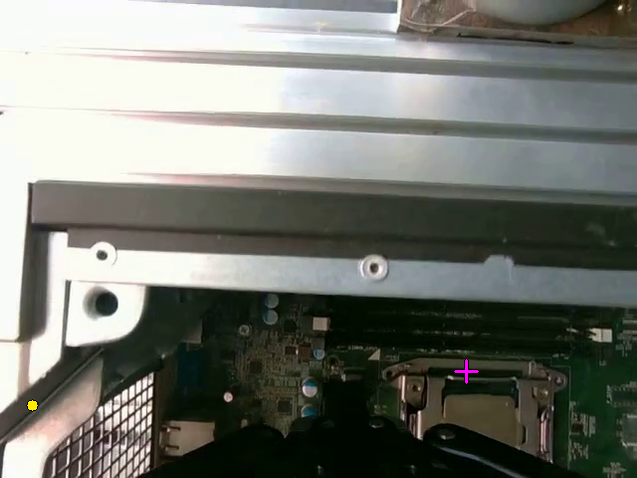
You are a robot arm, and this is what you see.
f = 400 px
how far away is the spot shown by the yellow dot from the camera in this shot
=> 3.3 in
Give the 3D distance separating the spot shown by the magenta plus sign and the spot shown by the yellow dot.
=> 7.8 in
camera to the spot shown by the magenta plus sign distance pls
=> 8.5 in
